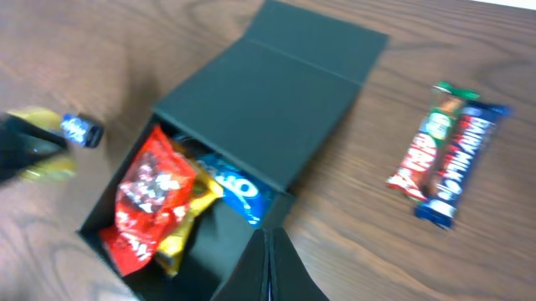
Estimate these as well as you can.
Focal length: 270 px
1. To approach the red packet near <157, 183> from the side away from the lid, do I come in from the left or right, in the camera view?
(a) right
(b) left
(b)
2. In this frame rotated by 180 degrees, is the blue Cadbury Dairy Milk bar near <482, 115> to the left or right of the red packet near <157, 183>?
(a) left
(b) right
(a)
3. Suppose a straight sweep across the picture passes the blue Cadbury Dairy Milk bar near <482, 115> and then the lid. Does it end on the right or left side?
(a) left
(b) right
(a)
